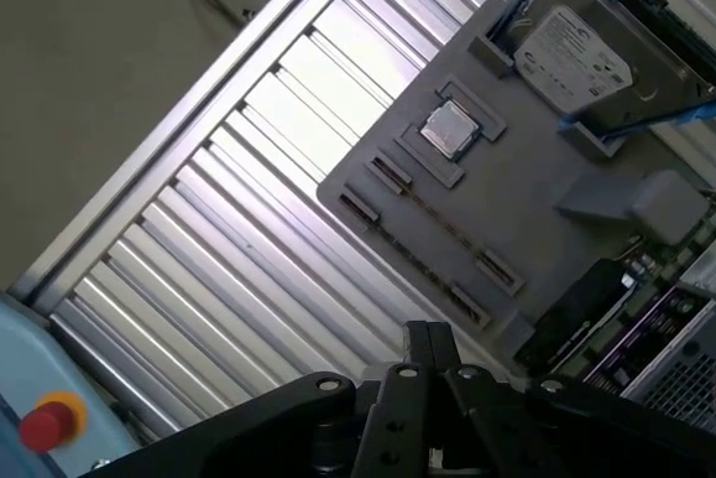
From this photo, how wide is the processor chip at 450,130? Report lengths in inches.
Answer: I'd estimate 1.4 inches.
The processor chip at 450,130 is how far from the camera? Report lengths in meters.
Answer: Maybe 0.358 meters.
